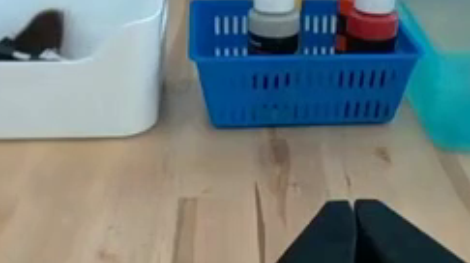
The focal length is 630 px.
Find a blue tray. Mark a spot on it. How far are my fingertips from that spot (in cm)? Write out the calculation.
Where the fingertips would meet: at (367, 236), depth ≈ 10.9 cm
Blue tray: at (316, 86), depth ≈ 41.2 cm
Forward = object depth − fingertip depth = 41.2 − 10.9 = 30.3 cm
Right of the fingertips ≈ -0.4 cm
Down from the fingertips ≈ -4.6 cm
Distance = √(forward² + right² + down²) = √(30.3² + (-0.4)² + (-4.6)²) = 30.6 cm
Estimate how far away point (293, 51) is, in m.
0.409
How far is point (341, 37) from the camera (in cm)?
42.9
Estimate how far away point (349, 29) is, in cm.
41.5
